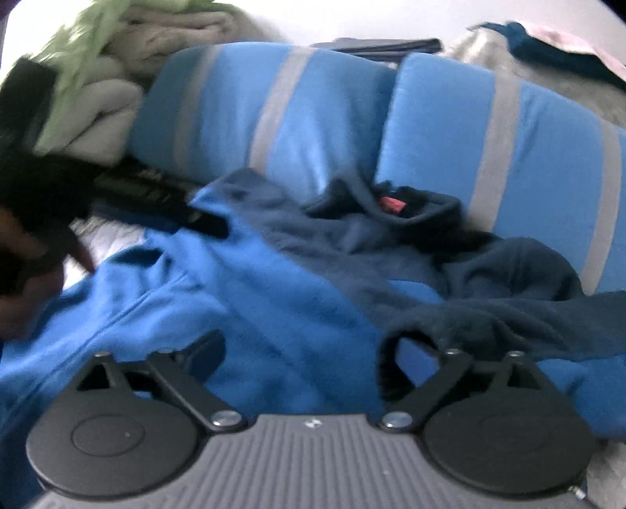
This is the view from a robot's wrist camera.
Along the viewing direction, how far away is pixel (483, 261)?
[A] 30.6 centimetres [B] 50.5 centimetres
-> A
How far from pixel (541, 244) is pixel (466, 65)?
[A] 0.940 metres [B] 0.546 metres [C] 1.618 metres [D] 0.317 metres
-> D
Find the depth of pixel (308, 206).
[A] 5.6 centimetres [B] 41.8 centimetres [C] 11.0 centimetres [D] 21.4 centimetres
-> B
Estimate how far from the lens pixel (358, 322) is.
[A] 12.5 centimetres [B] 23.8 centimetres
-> B
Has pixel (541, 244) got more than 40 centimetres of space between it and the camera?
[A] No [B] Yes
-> A
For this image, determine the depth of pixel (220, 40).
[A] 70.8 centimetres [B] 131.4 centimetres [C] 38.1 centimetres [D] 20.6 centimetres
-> A
